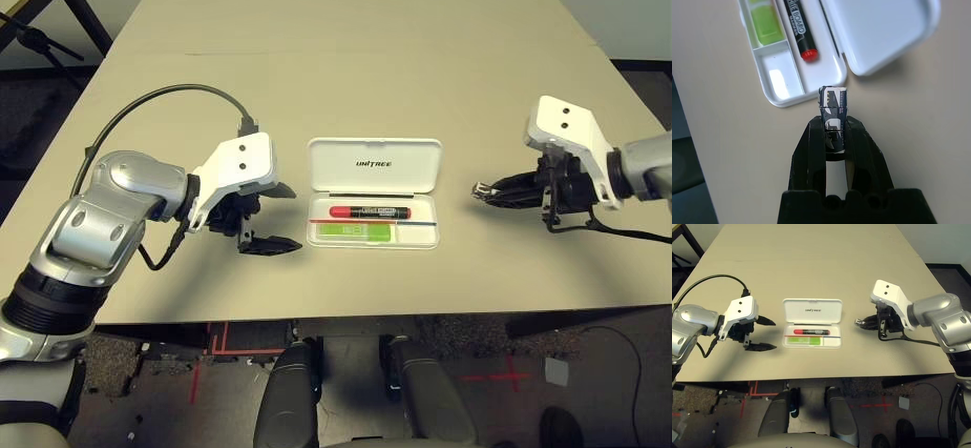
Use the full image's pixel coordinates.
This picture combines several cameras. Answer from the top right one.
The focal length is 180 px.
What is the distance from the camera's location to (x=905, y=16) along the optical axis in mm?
129

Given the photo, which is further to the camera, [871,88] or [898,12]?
[871,88]

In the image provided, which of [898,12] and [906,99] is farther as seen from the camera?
[906,99]

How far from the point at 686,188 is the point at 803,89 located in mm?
303

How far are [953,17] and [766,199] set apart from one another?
0.278 m

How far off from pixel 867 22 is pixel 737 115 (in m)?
0.155

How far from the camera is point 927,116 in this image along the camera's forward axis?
189mm

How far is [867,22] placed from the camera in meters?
0.160

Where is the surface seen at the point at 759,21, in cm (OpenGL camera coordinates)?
(-6.4, 9.6, -19.5)

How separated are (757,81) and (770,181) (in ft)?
0.341

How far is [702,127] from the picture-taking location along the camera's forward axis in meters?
0.188

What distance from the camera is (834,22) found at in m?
0.193

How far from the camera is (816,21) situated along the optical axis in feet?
0.657

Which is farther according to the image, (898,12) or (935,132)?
(935,132)

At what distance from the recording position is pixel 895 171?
0.598 feet

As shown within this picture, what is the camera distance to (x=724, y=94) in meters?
0.193

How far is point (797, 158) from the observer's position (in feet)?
0.295

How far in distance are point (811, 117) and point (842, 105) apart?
0.076 m

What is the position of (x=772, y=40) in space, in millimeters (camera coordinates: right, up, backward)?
(-49, 75, -193)

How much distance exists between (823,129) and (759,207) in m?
0.124

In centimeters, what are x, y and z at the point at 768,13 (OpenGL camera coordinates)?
(-5.4, 10.4, -19.3)
